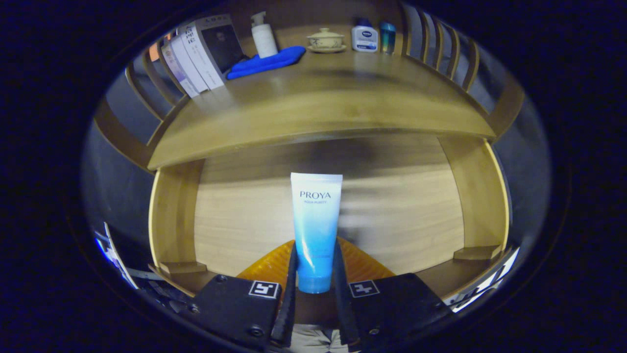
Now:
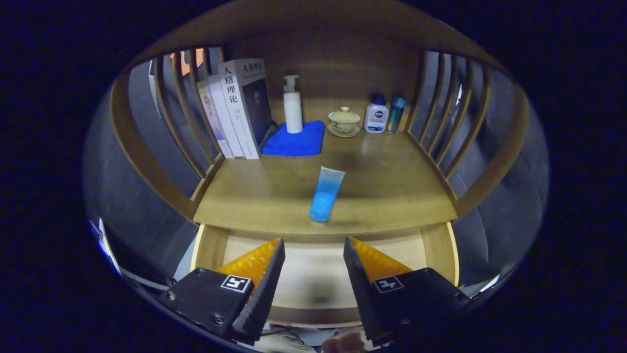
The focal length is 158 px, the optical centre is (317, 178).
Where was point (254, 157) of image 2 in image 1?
[219, 84]
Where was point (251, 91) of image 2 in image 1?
[212, 32]
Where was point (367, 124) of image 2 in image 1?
[356, 43]
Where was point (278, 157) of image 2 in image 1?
[247, 77]
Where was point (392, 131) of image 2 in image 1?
[387, 52]
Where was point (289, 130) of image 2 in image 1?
[261, 56]
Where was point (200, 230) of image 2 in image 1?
[156, 178]
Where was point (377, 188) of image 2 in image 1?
[380, 85]
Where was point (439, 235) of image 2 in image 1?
[476, 163]
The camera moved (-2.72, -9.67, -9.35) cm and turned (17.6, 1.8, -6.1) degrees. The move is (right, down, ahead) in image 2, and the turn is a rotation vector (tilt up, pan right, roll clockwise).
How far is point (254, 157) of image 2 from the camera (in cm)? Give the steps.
In image 1: (219, 84)
Lens distortion: too large to triangulate
Depth ≈ 34.4 cm
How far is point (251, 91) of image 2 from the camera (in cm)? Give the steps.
In image 1: (212, 32)
Lens distortion: too large to triangulate
Depth ≈ 25.7 cm
